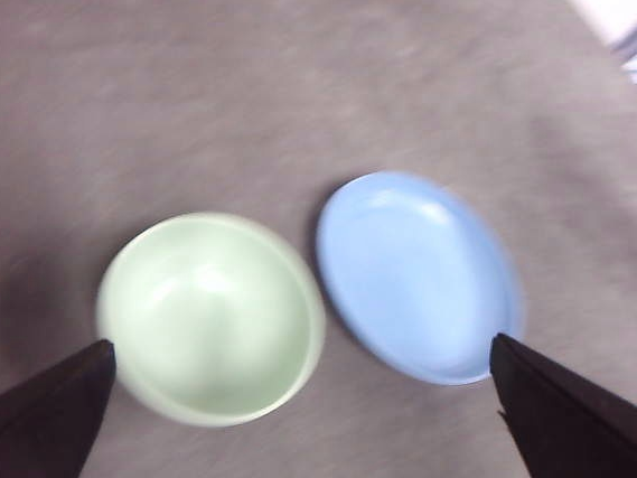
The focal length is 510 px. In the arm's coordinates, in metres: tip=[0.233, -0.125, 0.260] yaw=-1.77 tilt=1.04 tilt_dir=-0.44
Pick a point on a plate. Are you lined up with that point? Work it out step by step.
Plate: at (420, 277)
Going straight down, the gripper lands: below the picture
Gap right in the picture: about 0.202 m
Gap up in the picture: about 0.190 m
Picture right, in the arm's axes = (cos(yaw), sin(yaw)) = (cos(-1.77), sin(-1.77)) = (-0.198, -0.980)
Picture up, in the arm's axes = (-sin(yaw), cos(yaw)) = (0.980, -0.198)
Move = gap right * picture right + gap up * picture up = 0.202 * (-0.198, -0.980) + 0.190 * (0.980, -0.198) = (0.146, -0.236) m
Goal = tip + move = (0.233, -0.125) + (0.146, -0.236) = (0.379, -0.361) m
Length of the move = sqrt(0.146^2 + (-0.236)^2) = 0.278 m
Lined up (within 0.02 m)? 0.278 >= 0.02, so no
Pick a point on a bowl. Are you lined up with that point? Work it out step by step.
Bowl: at (209, 318)
Going straight down, the gripper lands: below the picture
Gap right in the picture: about 0.015 m
Gap up in the picture: about 0.116 m
Picture right, in the arm's axes = (cos(yaw), sin(yaw)) = (cos(-1.77), sin(-1.77)) = (-0.198, -0.980)
Picture up, in the arm's axes = (-sin(yaw), cos(yaw)) = (0.980, -0.198)
Move = gap right * picture right + gap up * picture up = 0.015 * (-0.198, -0.980) + 0.116 * (0.980, -0.198) = (0.111, -0.038) m
Goal = tip + move = (0.233, -0.125) + (0.111, -0.038) = (0.344, -0.163) m
Length of the move = sqrt(0.111^2 + (-0.038)^2) = 0.117 m
Lined up (within 0.02 m)? 0.117 >= 0.02, so no
